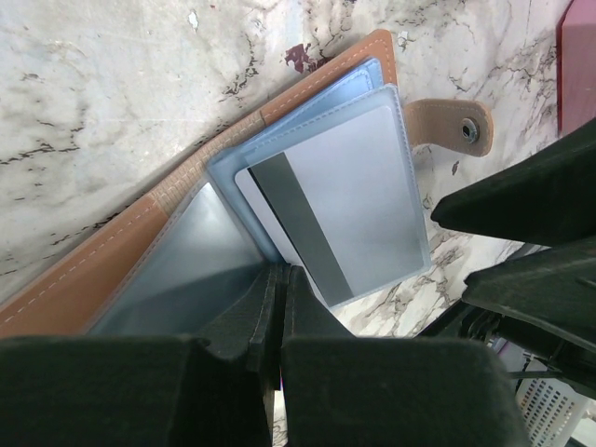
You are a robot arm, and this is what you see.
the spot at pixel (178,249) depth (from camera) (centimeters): 11.4
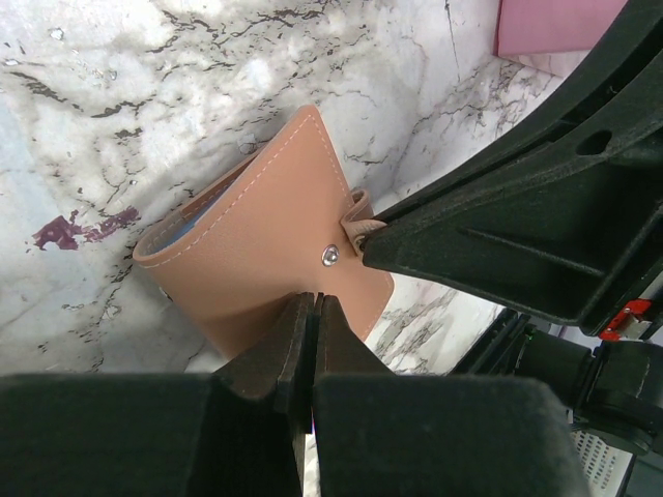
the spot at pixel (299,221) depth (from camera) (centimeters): 13.7
